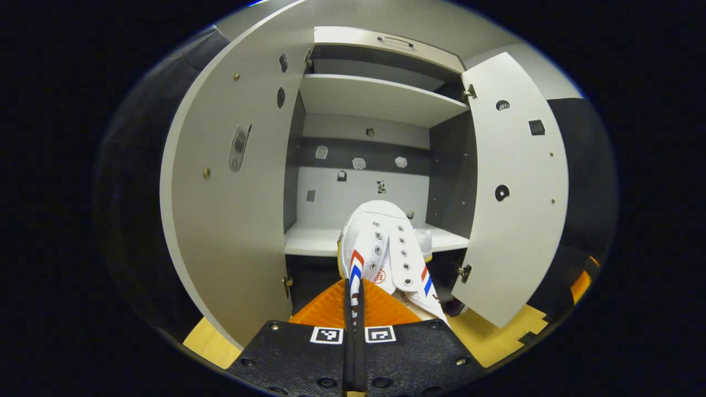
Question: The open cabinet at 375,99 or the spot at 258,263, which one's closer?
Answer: spot at 258,263

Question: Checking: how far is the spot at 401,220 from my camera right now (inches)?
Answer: 7.5

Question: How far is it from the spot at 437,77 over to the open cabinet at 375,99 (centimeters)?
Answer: 27.8

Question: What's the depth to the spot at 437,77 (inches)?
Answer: 16.7

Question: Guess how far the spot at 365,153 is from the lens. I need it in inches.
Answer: 24.9

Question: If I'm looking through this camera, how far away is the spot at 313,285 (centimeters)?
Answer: 44.4

